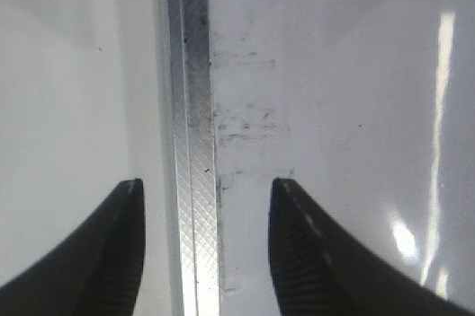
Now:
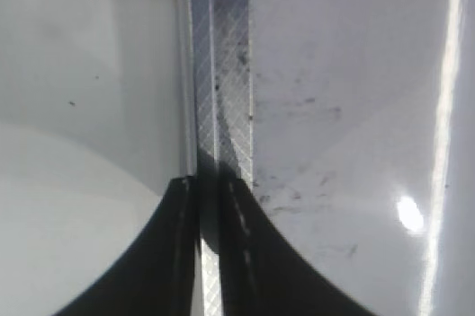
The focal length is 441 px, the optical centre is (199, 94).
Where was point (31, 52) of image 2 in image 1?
[58, 12]
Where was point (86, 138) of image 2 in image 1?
[93, 78]
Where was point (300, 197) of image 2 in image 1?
[248, 127]
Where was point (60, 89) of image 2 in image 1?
[77, 40]
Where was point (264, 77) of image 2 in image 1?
[219, 35]
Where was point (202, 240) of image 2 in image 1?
[176, 157]
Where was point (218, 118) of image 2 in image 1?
[186, 62]
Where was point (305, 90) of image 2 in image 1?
[248, 46]
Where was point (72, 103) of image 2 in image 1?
[84, 51]
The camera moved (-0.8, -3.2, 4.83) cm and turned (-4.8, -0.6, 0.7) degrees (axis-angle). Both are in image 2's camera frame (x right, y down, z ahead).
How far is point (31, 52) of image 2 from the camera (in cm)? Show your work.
In image 1: (58, 12)
Lens distortion: small
Corrected for the turn = (58, 12) rotated by (4.8, 0.6, -0.7) degrees = (59, -25)
Shift in y = -25 - 52 = -77 px
Pixels from centre = -25 - 94 = -119 px
Depth = (focal length × move down - pixels from centre × move ahead) / shift = (441 × (-3.2) - (-119) × 4.83) / (-77) = (-1411.2 - (-574.77)) / (-77) = -836.43 / (-77) = 10.9 cm
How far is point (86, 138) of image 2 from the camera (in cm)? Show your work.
In image 1: (93, 78)
Lens distortion: small
Corrected for the turn = (93, 78) rotated by (4.8, 0.6, -0.7) degrees = (97, 42)
Shift in y = 42 - 138 = -96 px
Pixels from centre = 42 - 94 = -52 px
Depth = (focal length × move down - pixels from centre × move ahead) / shift = (441 × (-3.2) - (-52) × 4.83) / (-96) = (-1411.2 - (-251.16)) / (-96) = -1160.04 / (-96) = 12.1 cm
